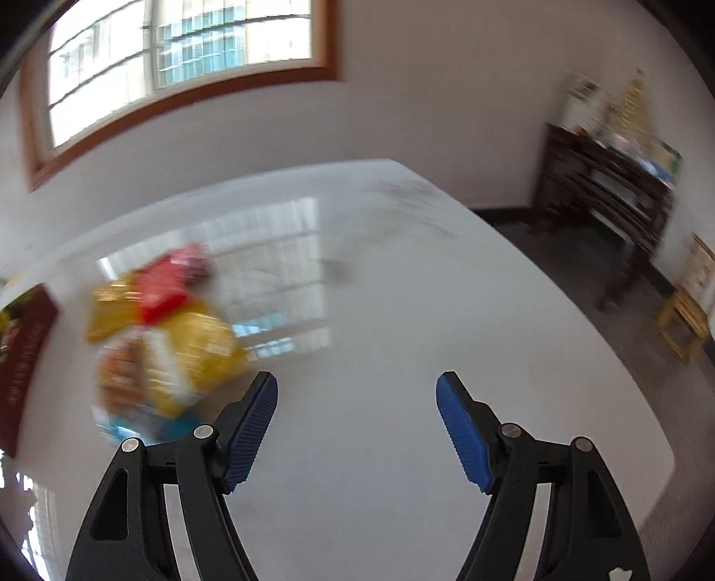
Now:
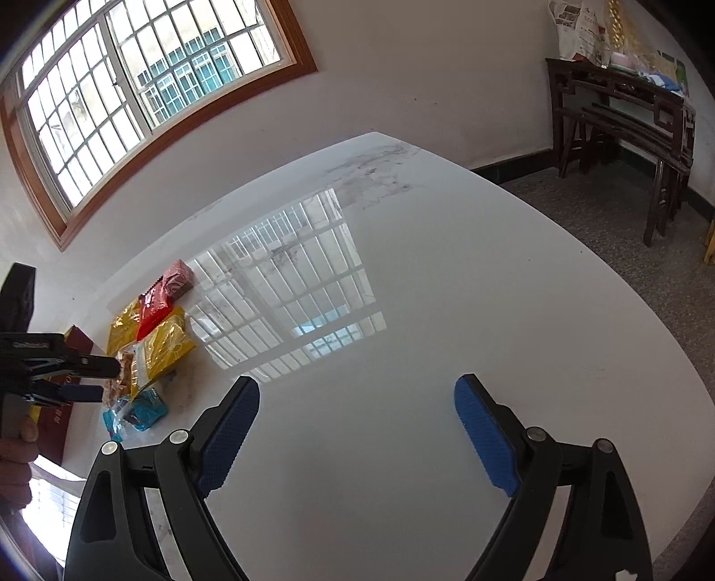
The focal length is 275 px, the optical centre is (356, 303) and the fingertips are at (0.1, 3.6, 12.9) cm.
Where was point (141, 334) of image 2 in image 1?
[150, 319]
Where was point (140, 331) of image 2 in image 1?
[146, 315]
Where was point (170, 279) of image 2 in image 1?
[185, 261]
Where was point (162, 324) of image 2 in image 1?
[188, 315]
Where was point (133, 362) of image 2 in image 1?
[147, 353]
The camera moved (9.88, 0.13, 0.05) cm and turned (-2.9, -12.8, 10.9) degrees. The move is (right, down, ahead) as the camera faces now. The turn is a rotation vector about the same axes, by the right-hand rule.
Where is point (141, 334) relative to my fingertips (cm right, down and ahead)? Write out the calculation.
In image 1: (150, 319)
Lens distortion: too large to triangulate
Depth ≈ 23.0 cm
Right of the camera ≈ -23.2 cm
Down from the camera ≈ 3.3 cm
From the fingertips = (right, down, depth) − fingertips = (-23.2, 3.3, 23.0) − (0.1, 3.6, 12.9) = (-23.3, -0.3, 10.1) cm
Would closing now pinch that exact spot? no
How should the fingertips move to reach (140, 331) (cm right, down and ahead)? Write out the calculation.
In image 1: (146, 315)
Lens distortion: too large to triangulate
Depth ≈ 23.0 cm
Right of the camera ≈ -23.4 cm
Down from the camera ≈ 3.0 cm
From the fingertips = (right, down, depth) − fingertips = (-23.4, 3.0, 23.0) − (0.1, 3.6, 12.9) = (-23.5, -0.6, 10.1) cm
Would closing now pinch that exact spot? no
